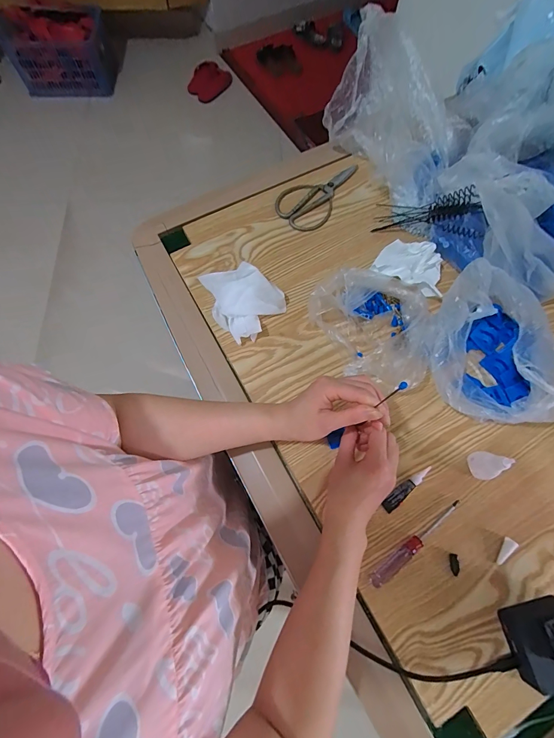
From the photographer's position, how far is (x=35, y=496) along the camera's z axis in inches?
8.95

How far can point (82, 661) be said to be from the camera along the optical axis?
204 mm

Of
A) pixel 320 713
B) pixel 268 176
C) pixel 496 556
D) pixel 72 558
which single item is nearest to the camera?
pixel 72 558

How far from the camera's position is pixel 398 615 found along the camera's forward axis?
409 millimetres

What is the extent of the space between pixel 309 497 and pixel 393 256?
1.353ft

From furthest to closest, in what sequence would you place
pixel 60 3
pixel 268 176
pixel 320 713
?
pixel 60 3
pixel 268 176
pixel 320 713

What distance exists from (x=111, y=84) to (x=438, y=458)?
108.05 inches

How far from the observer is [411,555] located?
0.419 metres

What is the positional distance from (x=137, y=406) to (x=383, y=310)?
1.261 ft

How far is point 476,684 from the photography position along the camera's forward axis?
389mm

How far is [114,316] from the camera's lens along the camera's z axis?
5.041 feet

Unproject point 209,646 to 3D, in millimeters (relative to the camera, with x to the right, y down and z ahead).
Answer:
(-56, 228, 282)

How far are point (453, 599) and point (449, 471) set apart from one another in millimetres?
150

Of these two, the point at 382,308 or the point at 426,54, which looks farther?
the point at 426,54

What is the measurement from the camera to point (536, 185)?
46.2cm

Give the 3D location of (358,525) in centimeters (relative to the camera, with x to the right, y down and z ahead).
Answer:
(8.8, 16.9, 37.0)

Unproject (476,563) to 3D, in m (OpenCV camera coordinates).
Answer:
(0.250, 0.243, 0.429)

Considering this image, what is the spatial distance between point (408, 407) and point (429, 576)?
0.700 ft

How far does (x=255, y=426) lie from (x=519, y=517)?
1.221 ft

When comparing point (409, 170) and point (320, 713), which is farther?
point (409, 170)

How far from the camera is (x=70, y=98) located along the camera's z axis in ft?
6.428

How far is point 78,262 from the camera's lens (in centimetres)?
150.9

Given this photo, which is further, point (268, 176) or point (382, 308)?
point (268, 176)
